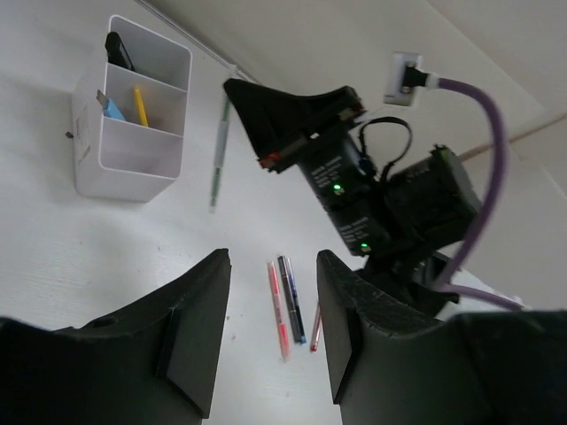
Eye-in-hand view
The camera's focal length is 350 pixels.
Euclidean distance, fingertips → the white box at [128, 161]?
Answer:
I'd put it at 341 millimetres.
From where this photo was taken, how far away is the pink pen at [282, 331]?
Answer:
Maybe 529 millimetres.
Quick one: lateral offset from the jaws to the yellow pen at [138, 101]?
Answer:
My estimate is 158 millimetres to the left.
